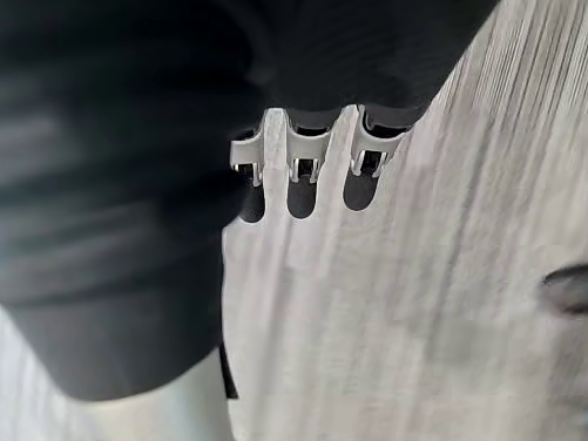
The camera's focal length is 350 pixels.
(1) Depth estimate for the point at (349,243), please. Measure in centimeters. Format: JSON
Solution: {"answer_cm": 62.9}
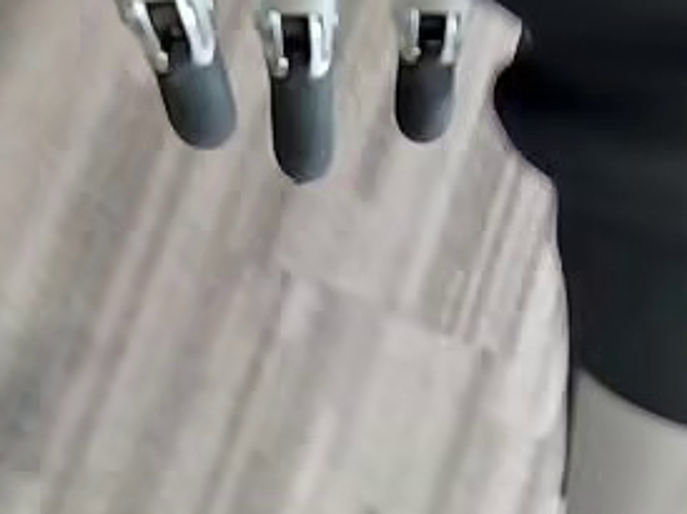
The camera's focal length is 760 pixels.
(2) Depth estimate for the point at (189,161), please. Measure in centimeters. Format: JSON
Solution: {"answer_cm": 65.0}
